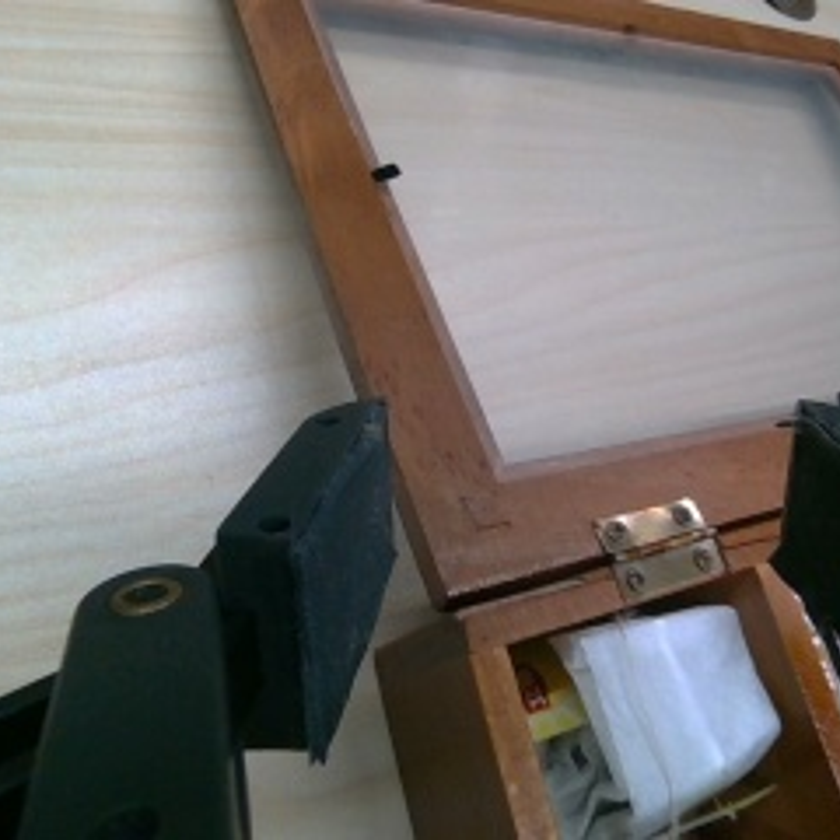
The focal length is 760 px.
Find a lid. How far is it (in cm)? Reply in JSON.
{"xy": [656, 236], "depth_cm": 25.0}
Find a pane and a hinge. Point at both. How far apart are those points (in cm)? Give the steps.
Pane: at (701, 260), depth ≈ 25.6 cm
Hinge: at (659, 540), depth ≈ 14.1 cm
Offset across the image ≈ 8.3 cm
Depth offset = 25.6 − 14.1 = 11.5 cm
Distance = √(offset across the image² + depth offset²) = √(8.3² + 11.5²) = 14.2 cm
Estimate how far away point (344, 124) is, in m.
0.176
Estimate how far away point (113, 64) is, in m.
0.187
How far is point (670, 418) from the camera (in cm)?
22.2
